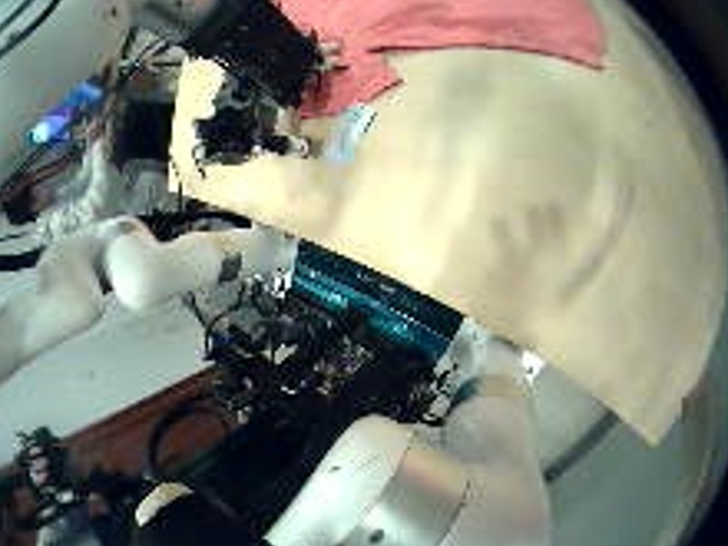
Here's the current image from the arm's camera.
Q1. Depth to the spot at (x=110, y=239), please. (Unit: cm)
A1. 23.3 cm.

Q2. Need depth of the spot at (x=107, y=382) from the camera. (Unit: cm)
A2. 96.2 cm.

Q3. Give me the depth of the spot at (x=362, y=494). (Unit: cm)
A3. 10.5 cm.

